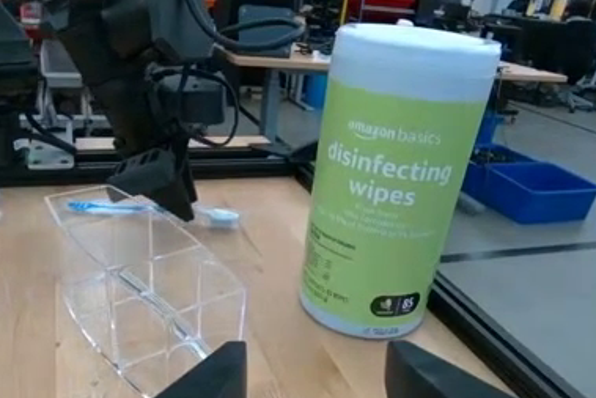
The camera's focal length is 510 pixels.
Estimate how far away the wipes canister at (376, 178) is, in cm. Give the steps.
Physical size ≈ 10.0 cm
Edges: (315, 166), (458, 195)
Apparent size = √((458 - 315)² + (195 - 166)²) = 146 px
Depth = focal length · physical size / apparent size = 510 · 10.0 / 146 = 34.9 cm
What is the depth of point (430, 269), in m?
0.373
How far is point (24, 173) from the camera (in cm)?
57.9
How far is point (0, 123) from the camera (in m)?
0.549
